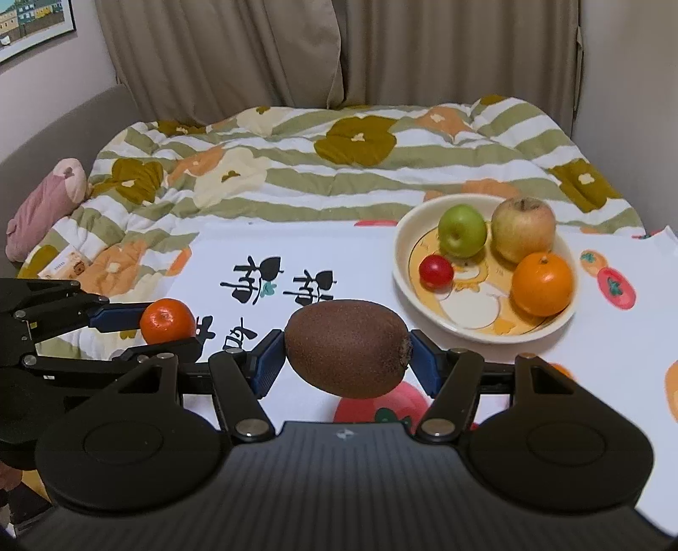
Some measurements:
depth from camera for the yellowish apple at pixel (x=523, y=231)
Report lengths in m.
Around 0.262 meters.
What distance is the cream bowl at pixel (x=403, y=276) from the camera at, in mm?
Approximately 282 millimeters.
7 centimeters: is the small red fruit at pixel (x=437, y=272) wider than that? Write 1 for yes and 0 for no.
0
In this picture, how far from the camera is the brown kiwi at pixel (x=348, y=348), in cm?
Around 11.9 centimeters.
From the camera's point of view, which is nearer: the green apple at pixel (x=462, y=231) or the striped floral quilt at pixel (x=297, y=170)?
The green apple is closest.
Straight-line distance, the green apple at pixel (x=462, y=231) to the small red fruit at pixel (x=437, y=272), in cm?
Somewhere around 5.1 centimeters.
